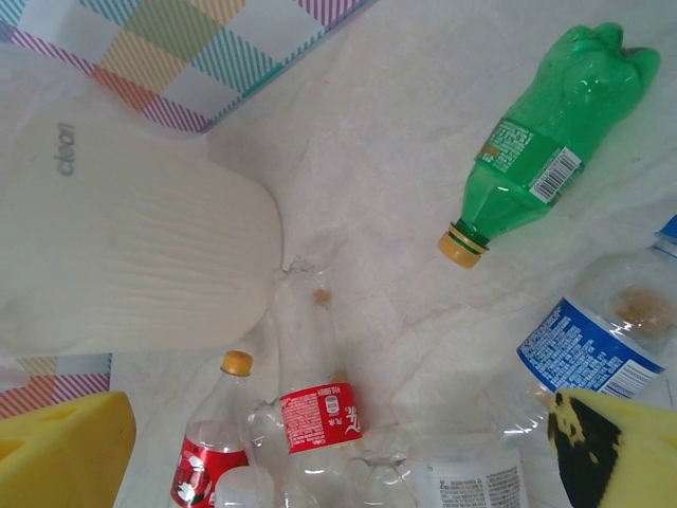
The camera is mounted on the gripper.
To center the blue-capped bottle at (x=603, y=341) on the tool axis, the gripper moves 130 mm right and 54 mm down.
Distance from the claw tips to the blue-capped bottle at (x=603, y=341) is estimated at 170 mm.
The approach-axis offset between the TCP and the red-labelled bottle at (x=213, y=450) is 215 mm.
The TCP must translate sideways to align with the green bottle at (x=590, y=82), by 143 mm right.
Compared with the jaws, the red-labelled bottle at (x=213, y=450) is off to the left.
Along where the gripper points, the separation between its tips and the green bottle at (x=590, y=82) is 186 mm.
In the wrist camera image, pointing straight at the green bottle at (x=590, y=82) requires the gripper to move up.
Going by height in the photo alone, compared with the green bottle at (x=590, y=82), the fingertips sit lower.
